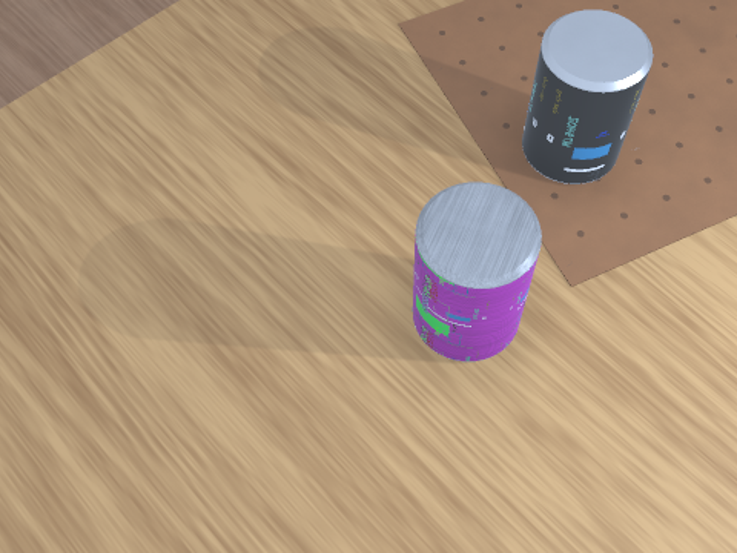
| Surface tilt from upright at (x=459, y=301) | 0° |
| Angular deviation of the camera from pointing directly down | 30° |
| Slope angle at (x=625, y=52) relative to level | 0° |
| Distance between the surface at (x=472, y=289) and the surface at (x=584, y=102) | 0.167 m |
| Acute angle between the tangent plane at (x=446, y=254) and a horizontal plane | 0° |
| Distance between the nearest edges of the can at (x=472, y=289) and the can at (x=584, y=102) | 0.094 m |
